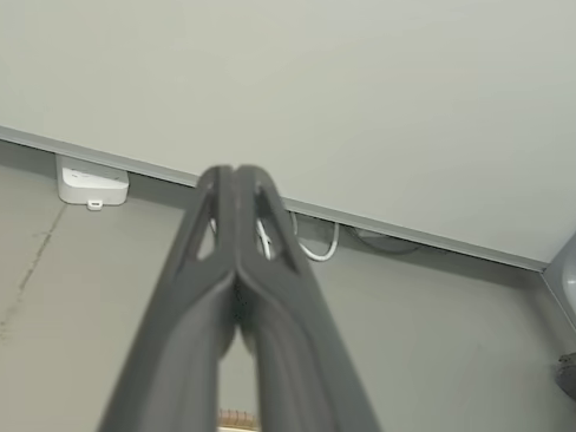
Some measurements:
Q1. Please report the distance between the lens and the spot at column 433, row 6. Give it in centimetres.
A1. 64.7 centimetres

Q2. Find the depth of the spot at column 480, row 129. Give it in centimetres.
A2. 76.0 centimetres

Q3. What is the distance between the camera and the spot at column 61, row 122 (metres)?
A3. 0.730 metres

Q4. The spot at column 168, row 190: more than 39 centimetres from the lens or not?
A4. yes

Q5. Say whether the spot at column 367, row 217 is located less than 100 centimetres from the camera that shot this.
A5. yes

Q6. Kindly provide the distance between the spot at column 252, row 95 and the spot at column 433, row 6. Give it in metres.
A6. 0.239 metres

